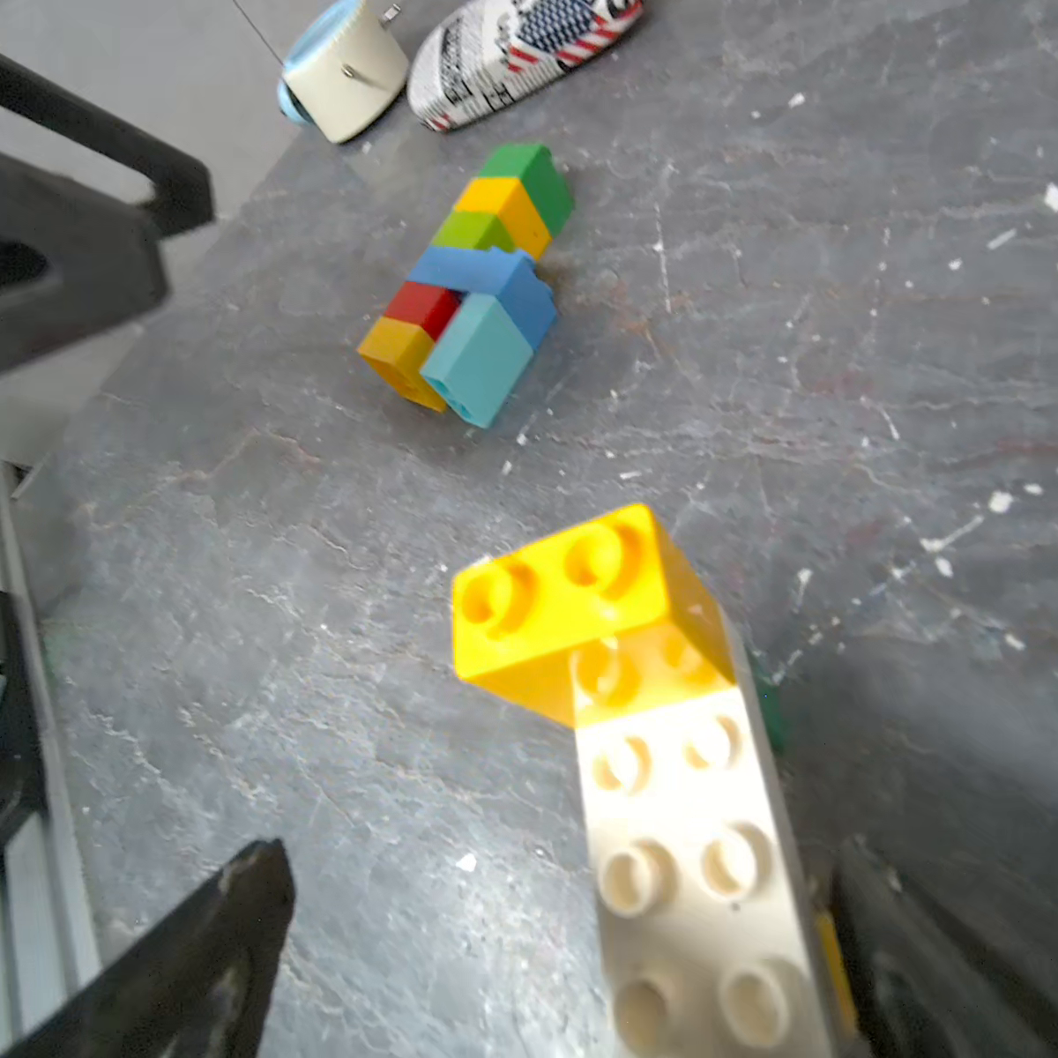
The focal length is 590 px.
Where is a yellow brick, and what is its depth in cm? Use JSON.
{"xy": [496, 196], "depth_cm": 25.8}
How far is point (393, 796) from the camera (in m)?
0.19
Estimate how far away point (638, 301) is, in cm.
23.6
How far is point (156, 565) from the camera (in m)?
0.32
